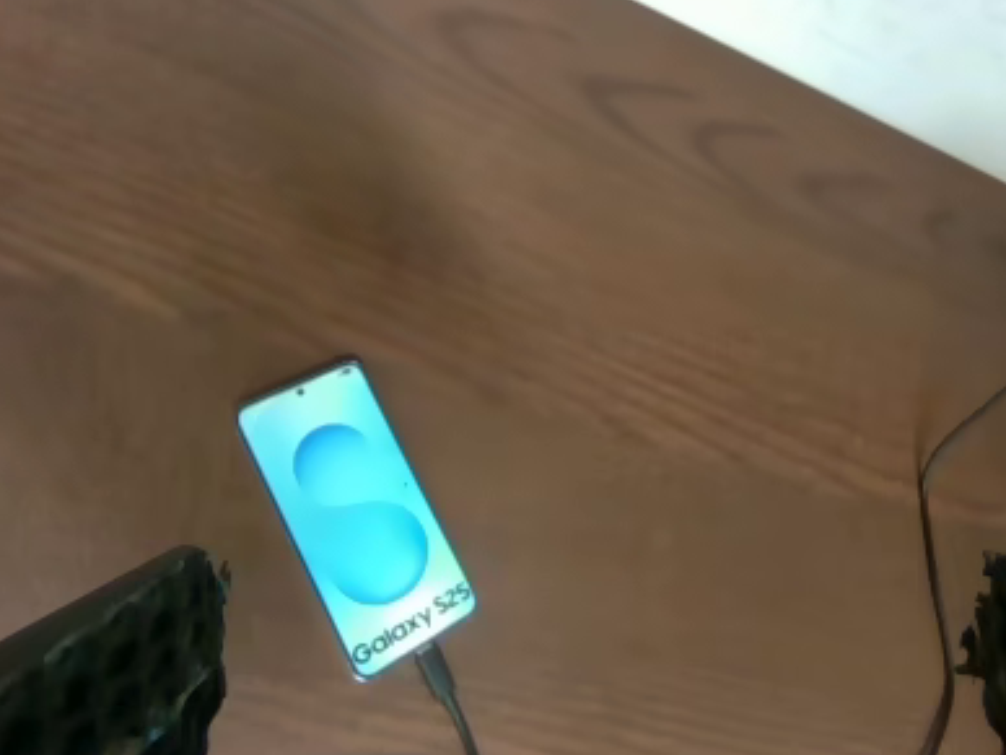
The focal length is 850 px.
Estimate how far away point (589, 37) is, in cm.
62.7
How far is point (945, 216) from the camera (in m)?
0.752
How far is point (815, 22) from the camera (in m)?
0.666
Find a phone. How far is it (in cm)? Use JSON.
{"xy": [340, 481], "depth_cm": 42.4}
